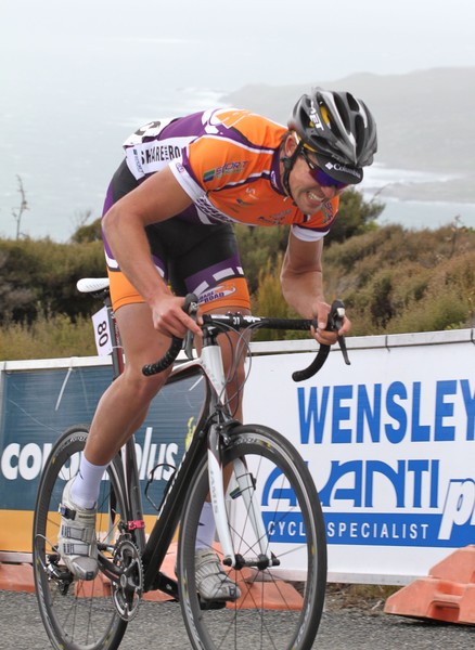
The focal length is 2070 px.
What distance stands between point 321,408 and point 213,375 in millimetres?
3620

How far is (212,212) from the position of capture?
723cm

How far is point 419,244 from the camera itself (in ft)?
92.0

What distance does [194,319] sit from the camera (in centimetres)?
638

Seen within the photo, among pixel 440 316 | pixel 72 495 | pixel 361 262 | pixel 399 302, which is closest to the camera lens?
pixel 72 495

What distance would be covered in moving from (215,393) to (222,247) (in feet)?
3.81

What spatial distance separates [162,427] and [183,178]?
4808mm

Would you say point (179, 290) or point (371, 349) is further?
point (371, 349)

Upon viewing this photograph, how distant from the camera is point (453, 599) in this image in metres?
8.49

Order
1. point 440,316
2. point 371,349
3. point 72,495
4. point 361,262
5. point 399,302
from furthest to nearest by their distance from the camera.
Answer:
point 361,262, point 399,302, point 440,316, point 371,349, point 72,495

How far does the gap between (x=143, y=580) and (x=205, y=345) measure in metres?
0.92

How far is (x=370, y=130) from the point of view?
651 centimetres

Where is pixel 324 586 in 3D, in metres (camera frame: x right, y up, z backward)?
(0.25, -0.74, -5.83)

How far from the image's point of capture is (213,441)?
6.40 m

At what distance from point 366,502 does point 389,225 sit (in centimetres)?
2094

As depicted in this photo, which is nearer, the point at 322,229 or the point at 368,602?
the point at 322,229

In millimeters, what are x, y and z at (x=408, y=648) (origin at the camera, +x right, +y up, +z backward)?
(654, -1239, -7931)

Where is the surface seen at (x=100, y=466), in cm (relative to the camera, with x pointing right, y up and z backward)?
(-50, -51, -751)

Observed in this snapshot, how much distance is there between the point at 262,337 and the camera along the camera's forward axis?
1695 cm

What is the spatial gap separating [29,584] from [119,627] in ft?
12.8

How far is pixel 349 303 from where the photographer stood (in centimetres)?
2189

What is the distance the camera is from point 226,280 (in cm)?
757

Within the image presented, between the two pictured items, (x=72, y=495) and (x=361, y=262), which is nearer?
(x=72, y=495)
